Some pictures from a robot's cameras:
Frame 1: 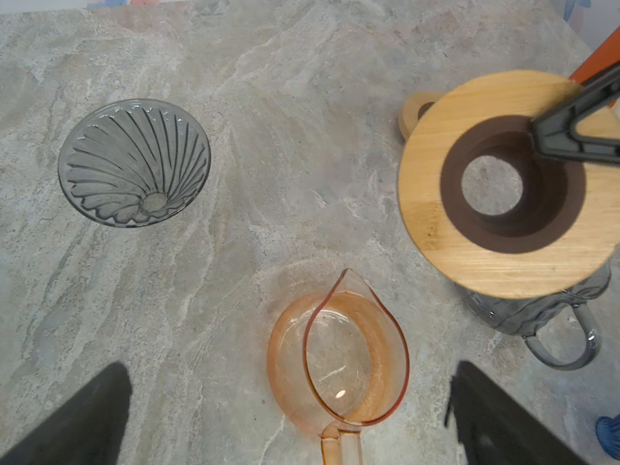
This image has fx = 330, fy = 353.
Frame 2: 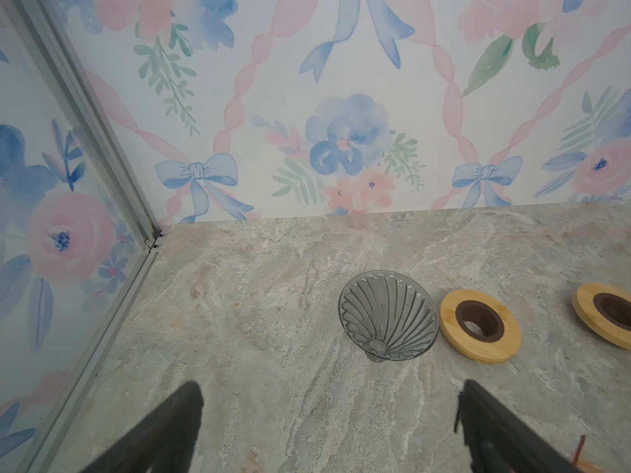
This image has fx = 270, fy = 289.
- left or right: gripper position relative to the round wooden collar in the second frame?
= left
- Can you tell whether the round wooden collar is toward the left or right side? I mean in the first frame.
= right
